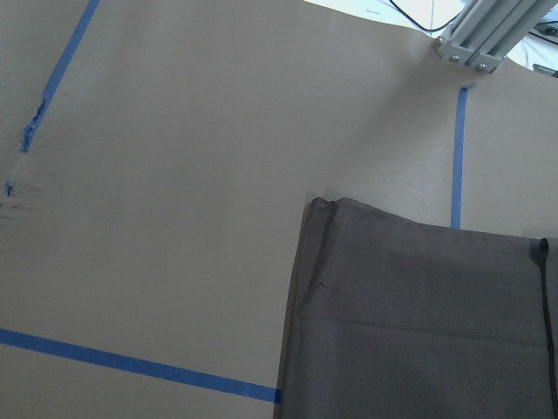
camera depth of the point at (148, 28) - 410 mm.
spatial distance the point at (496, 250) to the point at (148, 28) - 407 mm.
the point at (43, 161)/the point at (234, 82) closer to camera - The point at (43, 161).
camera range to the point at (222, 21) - 428 mm.
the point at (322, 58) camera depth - 433 mm.
